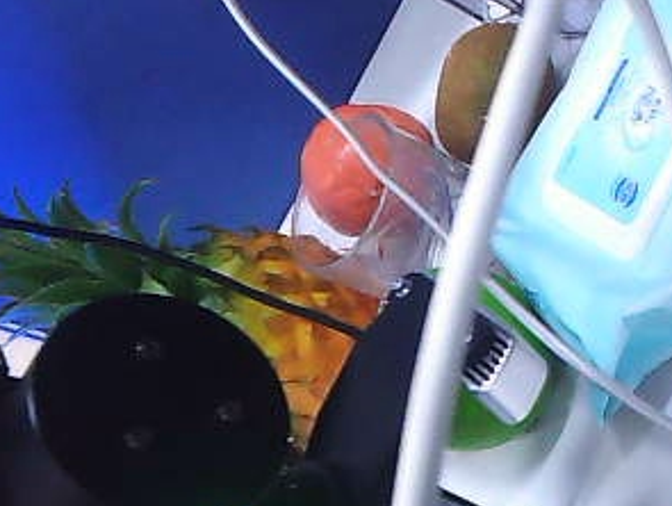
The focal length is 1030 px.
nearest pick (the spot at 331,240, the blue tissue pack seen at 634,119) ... The blue tissue pack seen at 634,119
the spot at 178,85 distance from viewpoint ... 66.2 cm
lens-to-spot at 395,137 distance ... 51.3 cm
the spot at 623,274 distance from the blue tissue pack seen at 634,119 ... 6.4 cm
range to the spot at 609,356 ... 37.9 cm
